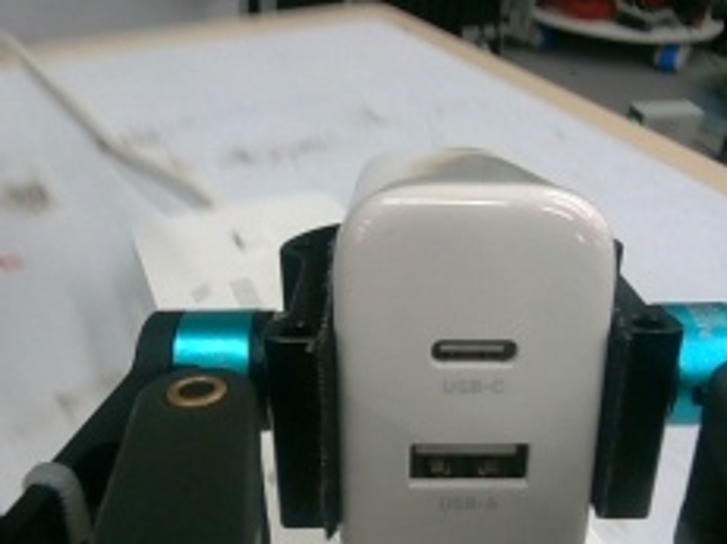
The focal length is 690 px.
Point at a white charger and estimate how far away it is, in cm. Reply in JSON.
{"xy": [476, 253], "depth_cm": 8.1}
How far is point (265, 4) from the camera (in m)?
1.58
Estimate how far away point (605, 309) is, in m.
0.08
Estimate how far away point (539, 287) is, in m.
0.08
